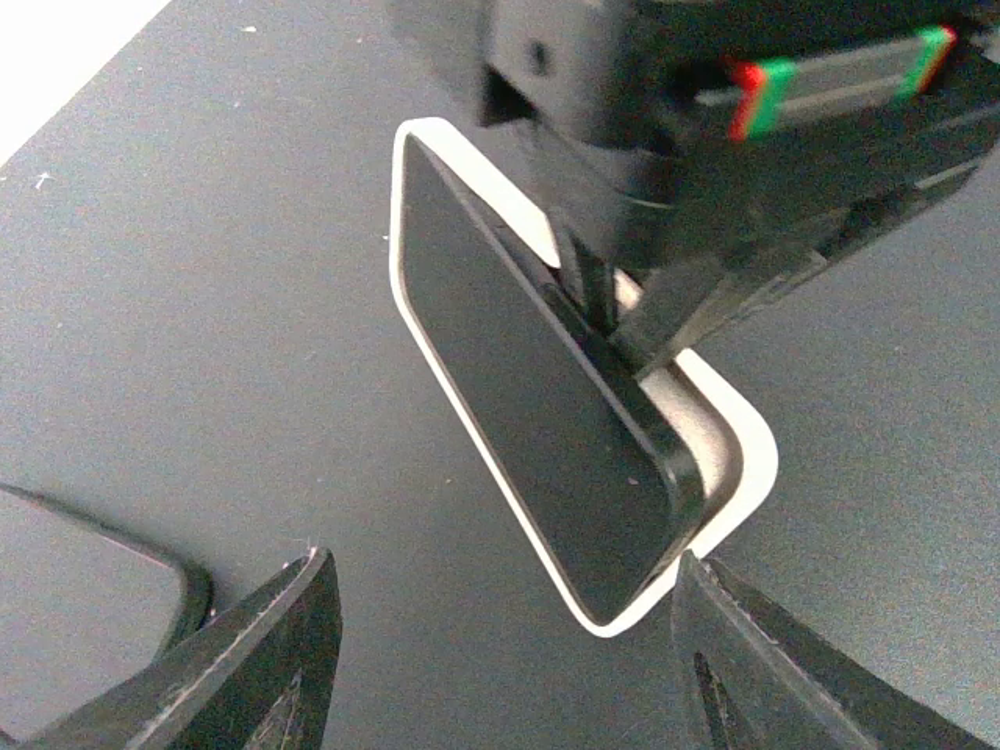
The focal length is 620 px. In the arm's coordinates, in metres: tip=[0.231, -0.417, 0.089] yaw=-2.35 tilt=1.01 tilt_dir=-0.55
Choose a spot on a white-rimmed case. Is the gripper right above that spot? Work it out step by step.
White-rimmed case: pixel (733, 453)
Going straight down, the gripper lands at: (612, 648)
Offset right in the image: about 0.038 m
Offset up in the image: about 0.032 m
Image right, in the arm's axes = (cos(yaw), sin(yaw)) = (cos(-2.35), sin(-2.35)) = (-0.703, -0.711)
Image up, in the arm's axes = (-sin(yaw), cos(yaw)) = (0.711, -0.703)
Move = offset right * image right + offset up * image up = 0.038 * (-0.703, -0.711) + 0.032 * (0.711, -0.703) = (-0.004, -0.050) m
New position = tip + move = (0.231, -0.417) + (-0.004, -0.050) = (0.227, -0.467) m
Length of the move = sqrt((-0.004)^2 + (-0.050)^2) = 0.050 m
Lined up (within 0.02 m)? 0.050 >= 0.02, so no
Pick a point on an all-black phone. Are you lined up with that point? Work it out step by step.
All-black phone: pixel (532, 392)
Going straight down, the gripper lands at: (612, 648)
Offset right in the image: about -0.007 m
Offset up in the image: about 0.056 m
Image right, in the arm's axes = (cos(yaw), sin(yaw)) = (cos(-2.35), sin(-2.35)) = (-0.703, -0.711)
Image up, in the arm's axes = (-sin(yaw), cos(yaw)) = (0.711, -0.703)
Move = offset right * image right + offset up * image up = -0.007 * (-0.703, -0.711) + 0.056 * (0.711, -0.703) = (0.045, -0.034) m
New position = tip + move = (0.231, -0.417) + (0.045, -0.034) = (0.276, -0.451) m
Length of the move = sqrt(0.045^2 + (-0.034)^2) = 0.056 m
Lined up (within 0.02 m)? 0.056 >= 0.02, so no
